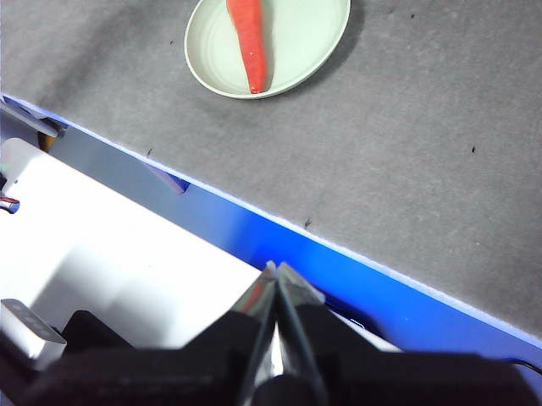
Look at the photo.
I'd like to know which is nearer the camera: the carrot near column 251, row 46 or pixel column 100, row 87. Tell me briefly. The carrot near column 251, row 46 is closer to the camera.
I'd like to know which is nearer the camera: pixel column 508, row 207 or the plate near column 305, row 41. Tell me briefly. Pixel column 508, row 207 is closer to the camera.
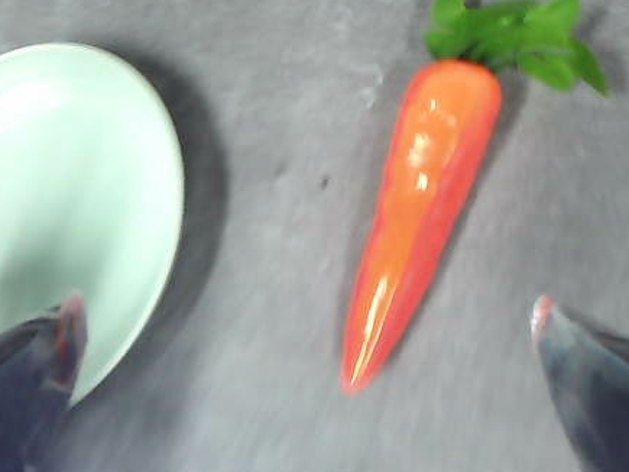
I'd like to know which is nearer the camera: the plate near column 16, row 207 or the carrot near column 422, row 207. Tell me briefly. The carrot is closer to the camera.
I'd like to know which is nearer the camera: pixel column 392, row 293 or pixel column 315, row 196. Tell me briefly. Pixel column 392, row 293 is closer to the camera.
